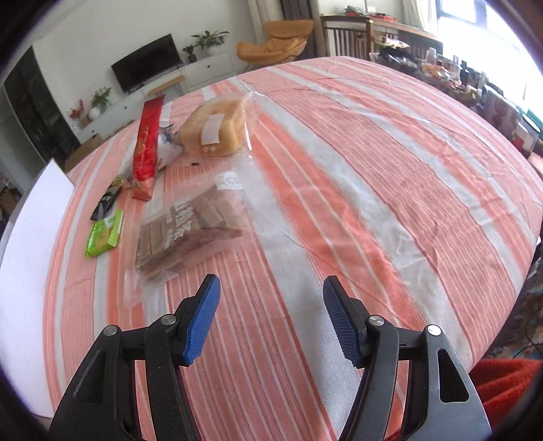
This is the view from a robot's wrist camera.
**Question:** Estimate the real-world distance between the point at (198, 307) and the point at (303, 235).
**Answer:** 96 millimeters

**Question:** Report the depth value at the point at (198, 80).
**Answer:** 2075 millimeters

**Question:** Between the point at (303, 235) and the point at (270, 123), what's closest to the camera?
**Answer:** the point at (303, 235)

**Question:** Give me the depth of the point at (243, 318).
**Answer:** 128 millimeters

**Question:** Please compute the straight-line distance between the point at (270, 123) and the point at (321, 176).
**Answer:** 131 millimeters

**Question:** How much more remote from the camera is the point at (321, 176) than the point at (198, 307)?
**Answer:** 103 millimeters

